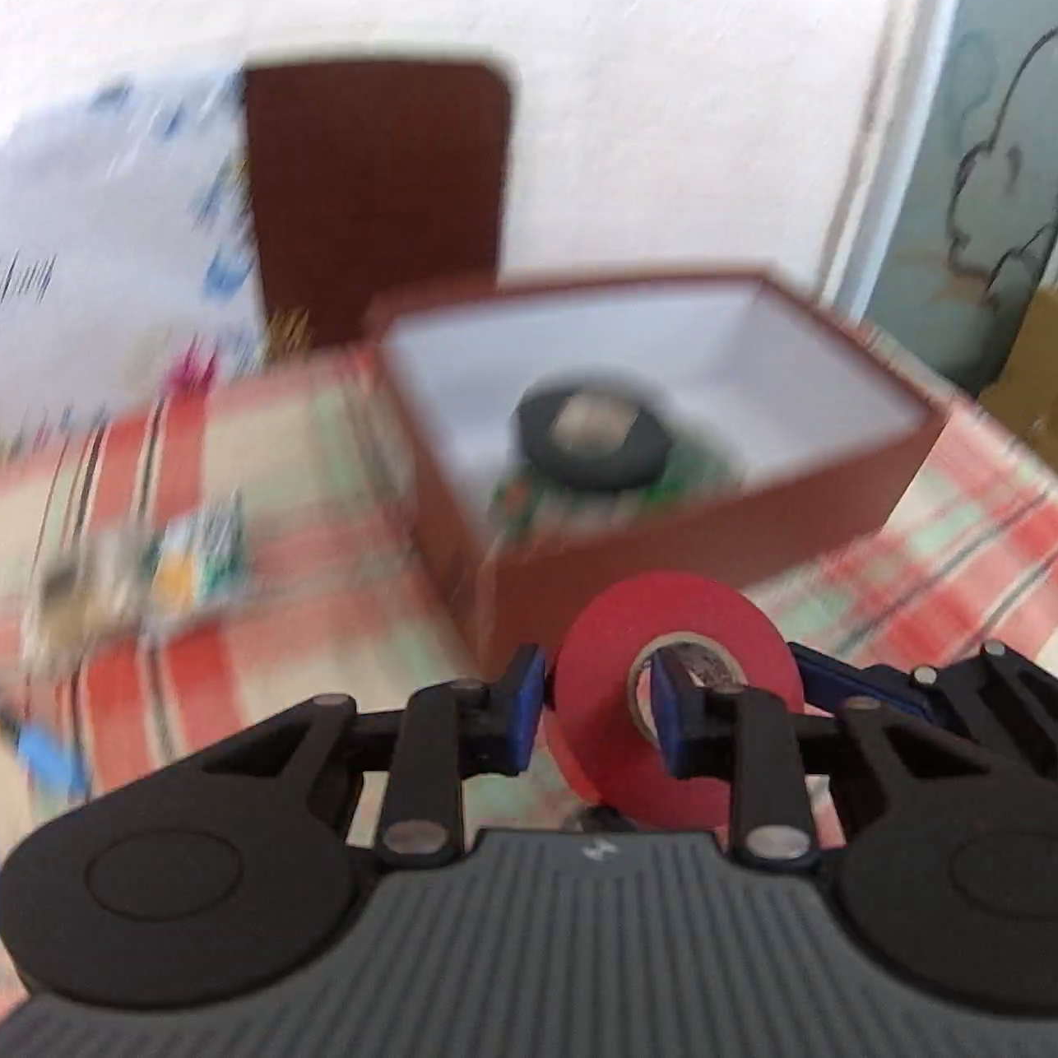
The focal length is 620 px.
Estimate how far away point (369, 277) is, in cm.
42.4
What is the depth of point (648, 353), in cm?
40.5
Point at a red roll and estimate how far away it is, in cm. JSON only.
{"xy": [600, 744], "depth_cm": 13.4}
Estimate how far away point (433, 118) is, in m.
0.37
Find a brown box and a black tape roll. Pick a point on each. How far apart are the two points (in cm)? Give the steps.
Brown box: at (828, 435), depth ≈ 39.2 cm
Black tape roll: at (591, 435), depth ≈ 27.1 cm
Difference in the image plane ≈ 16.1 cm
Depth difference = 39.2 - 27.1 = 12.1 cm
Distance = √(difference in the image plane² + depth difference²) = √(16.1² + 12.1²) = 20.1 cm
